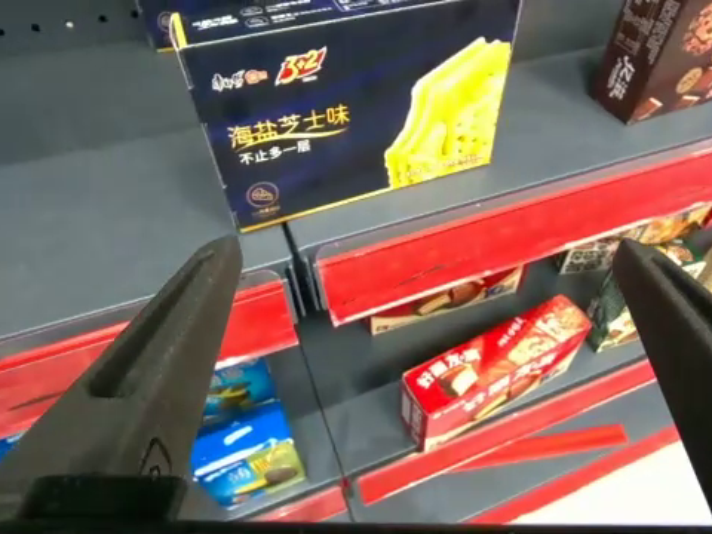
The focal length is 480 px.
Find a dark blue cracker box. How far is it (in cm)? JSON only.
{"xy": [347, 88], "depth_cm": 20.3}
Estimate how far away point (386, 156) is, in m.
0.239
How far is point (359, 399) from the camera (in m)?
0.587
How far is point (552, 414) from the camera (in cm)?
61.0
